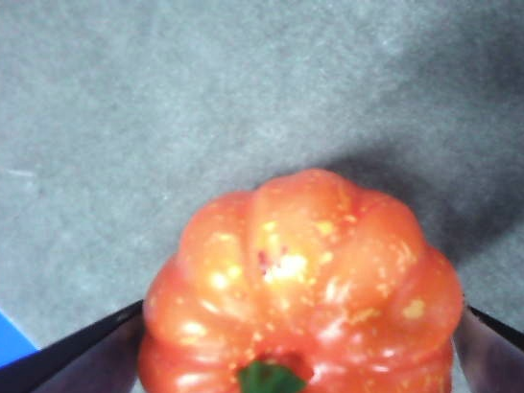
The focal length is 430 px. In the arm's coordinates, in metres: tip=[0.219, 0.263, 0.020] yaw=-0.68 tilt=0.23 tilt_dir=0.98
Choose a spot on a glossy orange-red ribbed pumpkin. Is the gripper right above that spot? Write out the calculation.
Glossy orange-red ribbed pumpkin: at (299, 308)
Where the gripper would land: (302, 312)
Gap right in the image ≈ 0.000 m
Gap up in the image ≈ 0.016 m
Image right, in the arm's axes = (cos(yaw), sin(yaw)) = (cos(-0.68), sin(-0.68)) = (0.778, -0.629)
Image up, in the arm's axes = (-sin(yaw), cos(yaw)) = (0.629, 0.778)
Move = gap right × image right + gap up × image up = 0.000 × (0.778, -0.629) + 0.016 × (0.629, 0.778) = (0.010, 0.012) m
Target = tip + move = (0.219, 0.263) + (0.010, 0.012) = (0.229, 0.275) m
Length of the move = √(0.010² + 0.012²) = 0.016 m
Lined up (within 0.02 m)? 0.016 < 0.02, so yes
